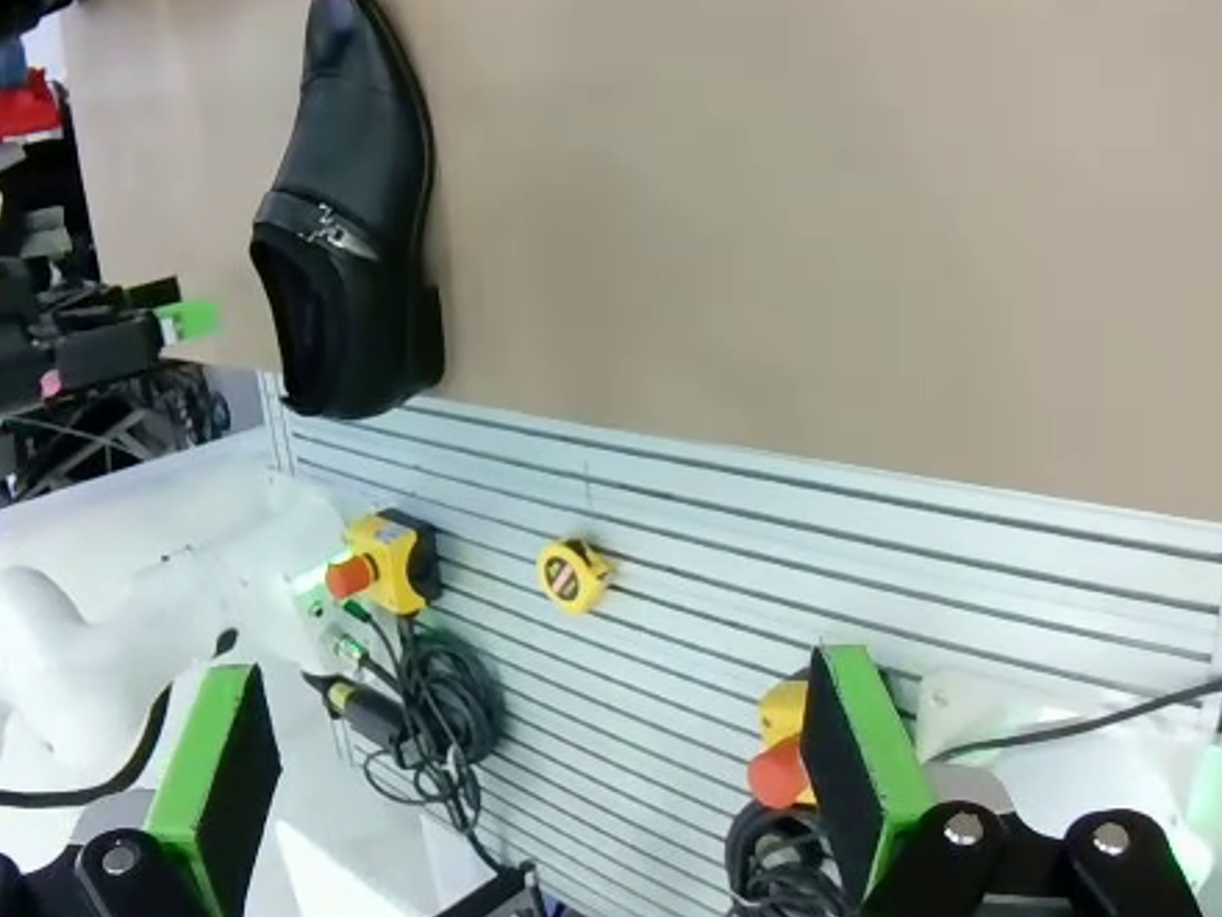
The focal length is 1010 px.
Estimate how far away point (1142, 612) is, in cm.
47.5
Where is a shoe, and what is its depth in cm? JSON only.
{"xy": [345, 209], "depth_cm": 58.2}
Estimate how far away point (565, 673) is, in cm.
87.6
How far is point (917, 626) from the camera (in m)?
0.593
